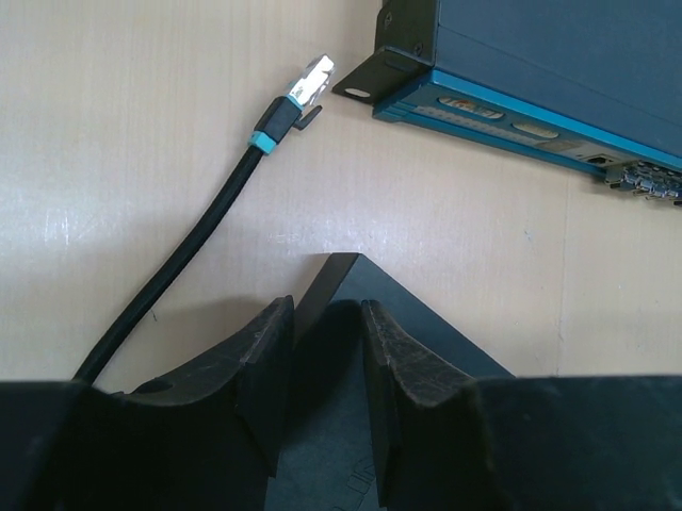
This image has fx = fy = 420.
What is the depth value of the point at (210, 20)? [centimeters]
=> Roughly 14.9 centimeters
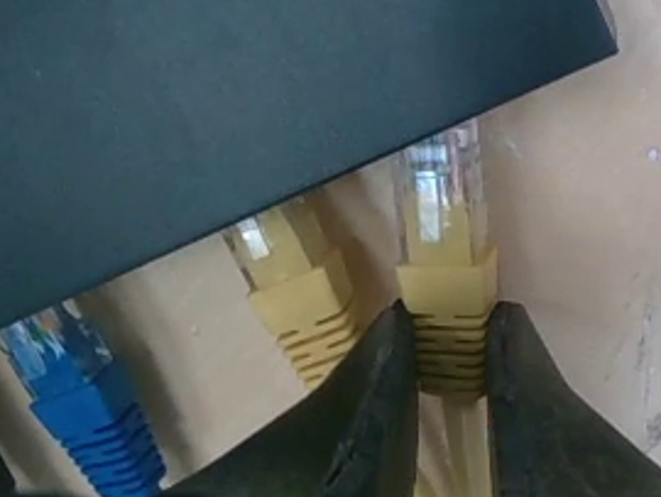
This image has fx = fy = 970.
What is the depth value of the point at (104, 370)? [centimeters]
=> Roughly 16.3 centimeters
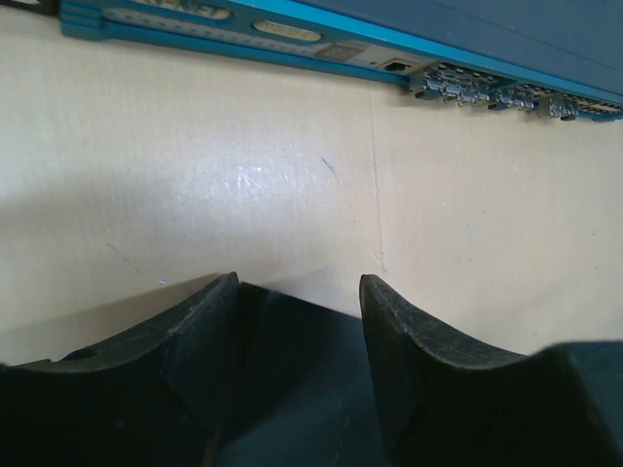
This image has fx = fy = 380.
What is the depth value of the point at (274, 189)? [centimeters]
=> Roughly 16.1 centimeters
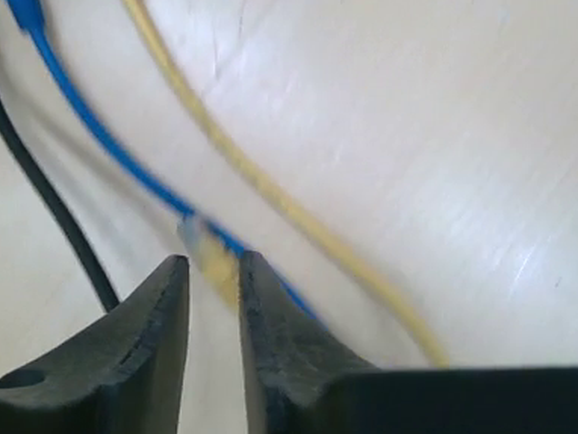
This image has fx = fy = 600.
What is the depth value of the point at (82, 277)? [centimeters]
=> Roughly 25.4 centimeters
